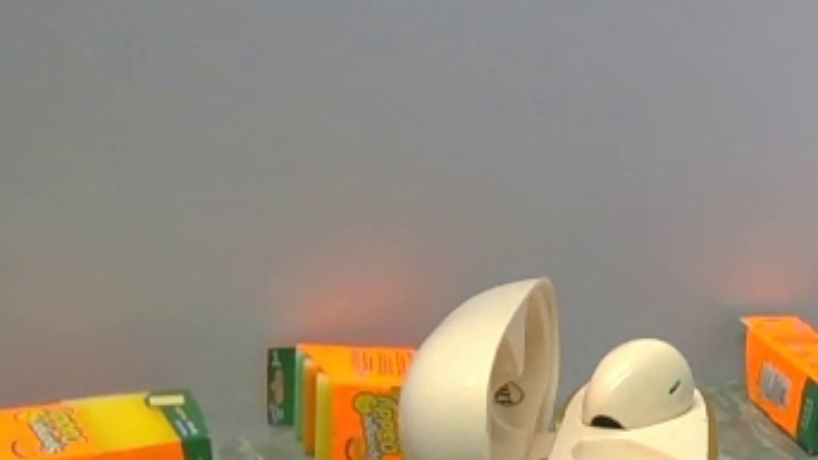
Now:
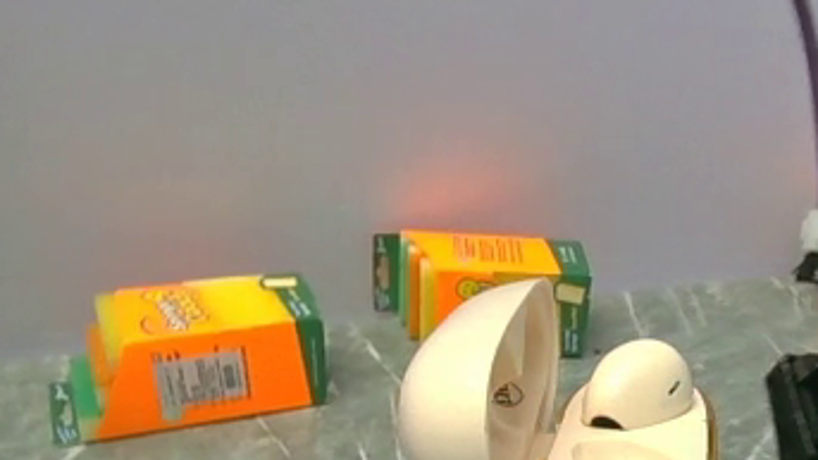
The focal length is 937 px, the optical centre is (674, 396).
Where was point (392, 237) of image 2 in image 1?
[287, 350]
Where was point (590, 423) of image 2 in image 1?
moved
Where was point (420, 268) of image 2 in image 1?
[317, 382]
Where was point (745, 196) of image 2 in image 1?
[646, 306]
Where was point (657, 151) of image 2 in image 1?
[557, 264]
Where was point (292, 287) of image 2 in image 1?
[179, 404]
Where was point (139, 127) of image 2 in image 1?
[20, 243]
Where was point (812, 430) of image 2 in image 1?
out of view
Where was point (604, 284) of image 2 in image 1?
hidden
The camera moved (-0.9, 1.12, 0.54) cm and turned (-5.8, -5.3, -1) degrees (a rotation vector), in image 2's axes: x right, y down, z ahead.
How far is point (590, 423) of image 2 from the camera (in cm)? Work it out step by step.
In image 1: it moved, so can't triangulate
Estimated depth: about 13.2 cm
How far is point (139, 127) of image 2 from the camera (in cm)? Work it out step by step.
In image 1: (20, 243)
Lens distortion: too large to triangulate
Estimated depth: about 59.5 cm
